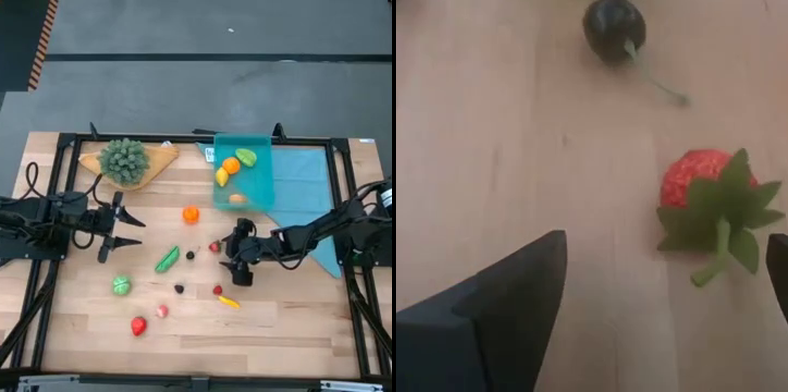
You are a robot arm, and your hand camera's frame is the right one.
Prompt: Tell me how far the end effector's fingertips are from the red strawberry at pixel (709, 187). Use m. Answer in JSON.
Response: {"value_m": 0.025}

